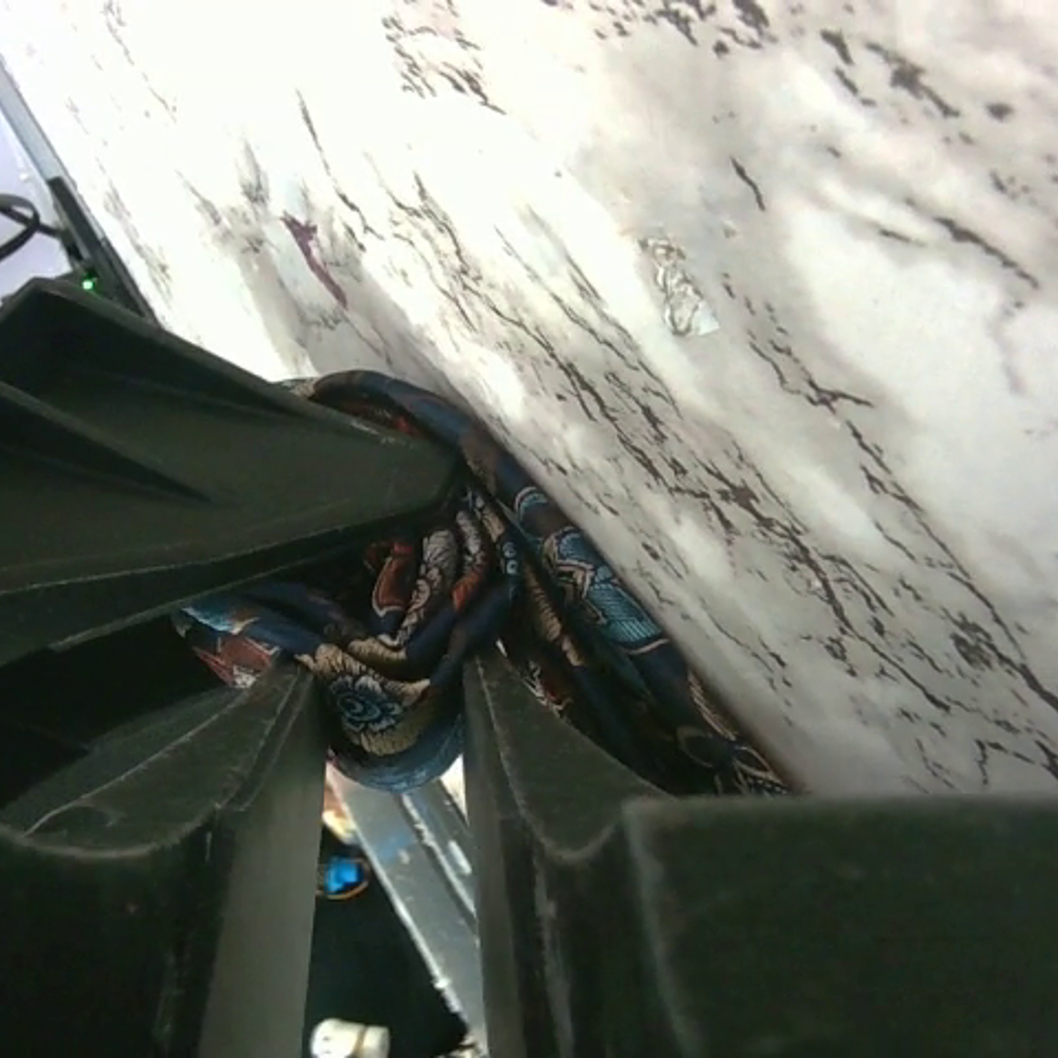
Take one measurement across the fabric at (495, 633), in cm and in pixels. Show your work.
Actual span ≈ 5.3 cm
Edges: (352, 777), (588, 542)
Apparent span = sqrt((588 - 352)^2 + (777 - 542)^2) = 333 px
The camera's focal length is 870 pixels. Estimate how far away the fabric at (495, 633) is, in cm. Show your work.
Distance from the camera = focal length * actual span / apparent span = 870 * 5.3 / 333 = 13.8 cm
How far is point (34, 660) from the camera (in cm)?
15.4
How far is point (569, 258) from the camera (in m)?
0.100
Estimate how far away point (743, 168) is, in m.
0.072
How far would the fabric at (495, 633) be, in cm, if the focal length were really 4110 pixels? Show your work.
Distance from the camera = focal length * actual span / apparent span = 4110 * 5.3 / 333 = 65.4 cm
